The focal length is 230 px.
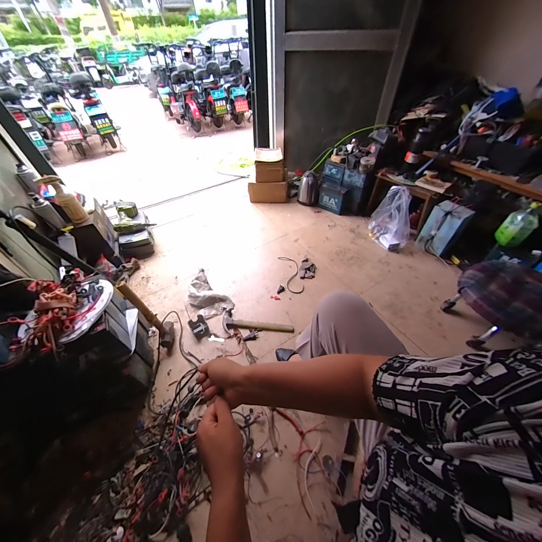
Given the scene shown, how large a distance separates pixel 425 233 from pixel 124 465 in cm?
174.3

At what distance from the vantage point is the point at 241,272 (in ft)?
4.264

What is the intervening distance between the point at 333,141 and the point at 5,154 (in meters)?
1.848

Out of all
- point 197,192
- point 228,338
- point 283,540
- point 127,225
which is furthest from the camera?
point 197,192

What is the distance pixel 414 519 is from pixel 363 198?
161.6 centimetres

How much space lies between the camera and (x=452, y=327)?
104.3cm

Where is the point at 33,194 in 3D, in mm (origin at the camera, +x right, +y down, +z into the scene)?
(-1044, -335, 1015)

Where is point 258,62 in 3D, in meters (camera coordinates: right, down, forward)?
(-0.089, -1.444, 1.600)

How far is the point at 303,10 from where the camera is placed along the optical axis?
132.8 centimetres

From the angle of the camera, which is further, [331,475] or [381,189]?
[381,189]

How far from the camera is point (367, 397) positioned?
332mm

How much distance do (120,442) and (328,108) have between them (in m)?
2.048

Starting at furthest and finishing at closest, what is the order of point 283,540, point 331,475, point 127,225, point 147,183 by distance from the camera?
point 147,183
point 127,225
point 331,475
point 283,540

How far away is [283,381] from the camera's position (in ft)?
1.212

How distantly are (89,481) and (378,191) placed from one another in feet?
6.109

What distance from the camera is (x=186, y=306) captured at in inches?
45.09

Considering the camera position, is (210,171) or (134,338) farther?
(210,171)

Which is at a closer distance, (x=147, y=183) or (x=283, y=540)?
(x=283, y=540)

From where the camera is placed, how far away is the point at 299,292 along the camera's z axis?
1.196 meters

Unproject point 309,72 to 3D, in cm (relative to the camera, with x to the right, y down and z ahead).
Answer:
(23.9, -124.3, 144.9)

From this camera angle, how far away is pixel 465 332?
3.390 feet

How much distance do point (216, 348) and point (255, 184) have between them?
1.198m

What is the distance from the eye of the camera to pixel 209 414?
38.1 centimetres
